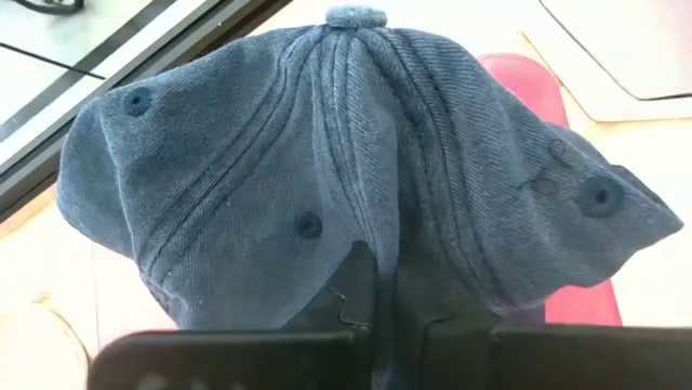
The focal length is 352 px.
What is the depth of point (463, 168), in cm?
9.7
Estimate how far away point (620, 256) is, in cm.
9.7
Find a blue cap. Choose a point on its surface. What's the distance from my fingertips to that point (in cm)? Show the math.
Where the fingertips would meet: pixel (377, 257), depth ~ 10.9 cm
Blue cap: pixel (357, 172), depth ~ 9.5 cm
Ahead = object depth - fingertip depth = 9.5 - 10.9 = -1.4 cm
Right of the fingertips ~ -0.7 cm
Down from the fingertips ~ -2.5 cm
Distance = sqrt(ahead**2 + right**2 + down**2) = sqrt((-1.4)**2 + (-0.7)**2 + (-2.5)**2) = 2.9 cm
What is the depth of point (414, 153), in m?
0.100
